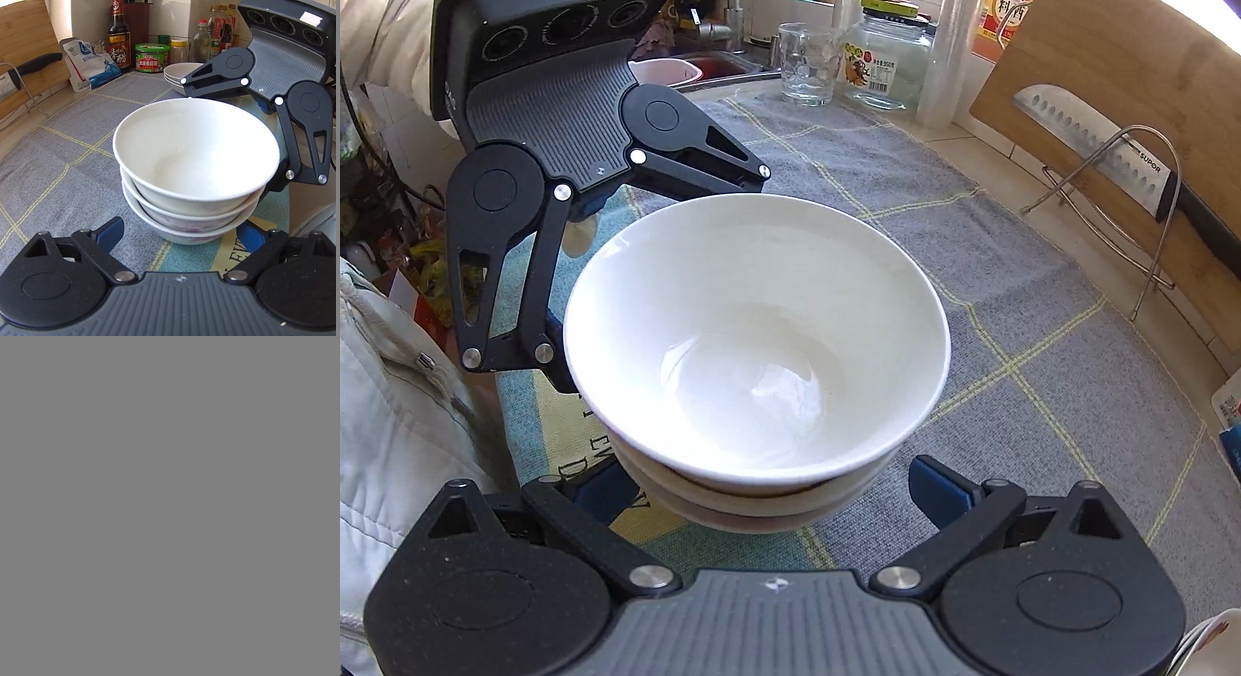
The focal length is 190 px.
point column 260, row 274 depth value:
0.06 meters.
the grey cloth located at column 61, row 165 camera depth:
0.23 meters.
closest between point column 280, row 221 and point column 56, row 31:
Point column 280, row 221.
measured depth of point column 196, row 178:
0.16 meters.
